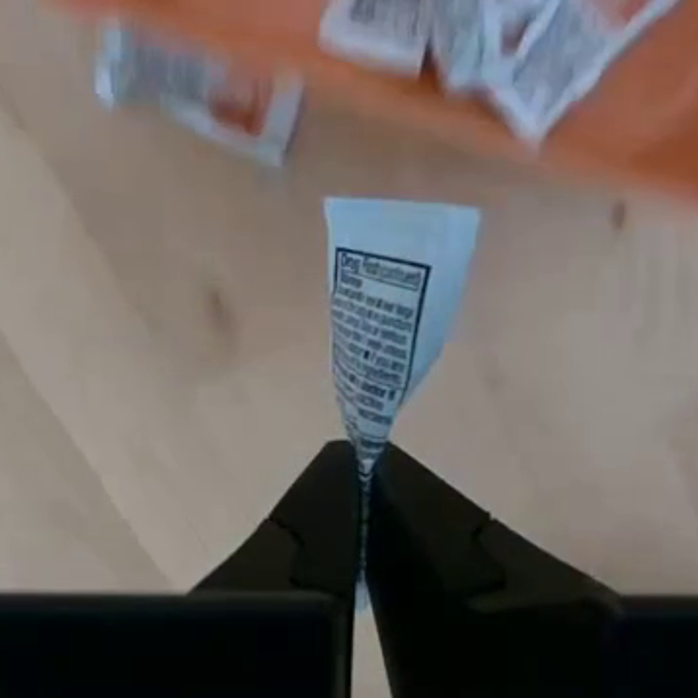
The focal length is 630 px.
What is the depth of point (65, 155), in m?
0.198
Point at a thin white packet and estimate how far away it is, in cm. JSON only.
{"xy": [238, 106], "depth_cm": 19.0}
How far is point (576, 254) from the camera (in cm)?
19.8
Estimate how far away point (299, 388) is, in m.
0.217
